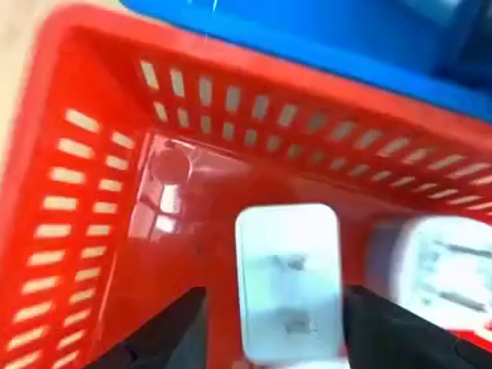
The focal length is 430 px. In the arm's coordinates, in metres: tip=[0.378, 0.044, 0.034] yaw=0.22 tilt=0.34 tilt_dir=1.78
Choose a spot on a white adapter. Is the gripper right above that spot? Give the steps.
White adapter: at (284, 271)
Spot straight below the gripper: (285, 307)
Gap right in the image: about -0.001 m
Gap up in the image: about 0.009 m
Image right, in the arm's axes = (cos(yaw), sin(yaw)) = (cos(0.22), sin(0.22)) = (0.976, 0.218)
Image up, in the arm's axes = (-sin(yaw), cos(yaw)) = (-0.218, 0.976)
Move = gap right * image right + gap up * image up = -0.001 * (0.976, 0.218) + 0.009 * (-0.218, 0.976) = (-0.003, 0.009) m
Goal = tip + move = (0.378, 0.044) + (-0.003, 0.009) = (0.375, 0.053) m
Distance to move = sqrt((-0.003)^2 + 0.009^2) = 0.009 m
Lined up (within 0.02 m)? 0.009 < 0.02, so yes
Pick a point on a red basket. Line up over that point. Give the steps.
Red basket: at (73, 199)
Spot straight below the gripper: (285, 307)
Gap right in the image: about -0.055 m
Gap up in the image: about 0.027 m
Image right, in the arm's axes = (cos(yaw), sin(yaw)) = (cos(0.22), sin(0.22)) = (0.976, 0.218)
Image up, in the arm's axes = (-sin(yaw), cos(yaw)) = (-0.218, 0.976)
Move = gap right * image right + gap up * image up = -0.055 * (0.976, 0.218) + 0.027 * (-0.218, 0.976) = (-0.060, 0.014) m
Goal = tip + move = (0.378, 0.044) + (-0.060, 0.014) = (0.318, 0.058) m
Distance to move = sqrt((-0.060)^2 + 0.014^2) = 0.062 m
Lined up to begin with (within 0.02 m)? 0.062 >= 0.02, so no
